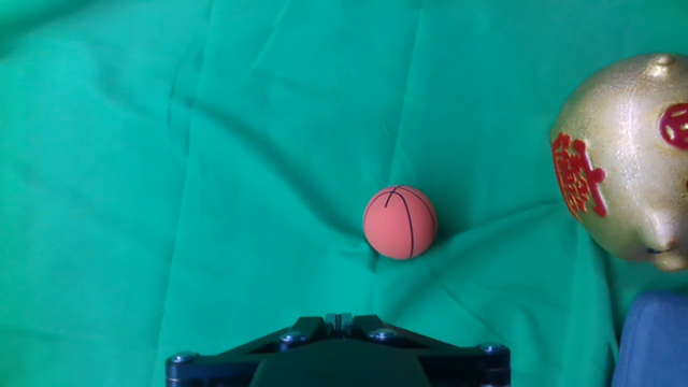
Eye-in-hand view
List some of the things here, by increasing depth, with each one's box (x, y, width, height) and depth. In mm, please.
1. gold piggy bank: [549, 54, 139, 218]; 325 mm
2. small pink basketball: [363, 185, 75, 74]; 375 mm
3. blue object: [612, 291, 76, 96]; 394 mm

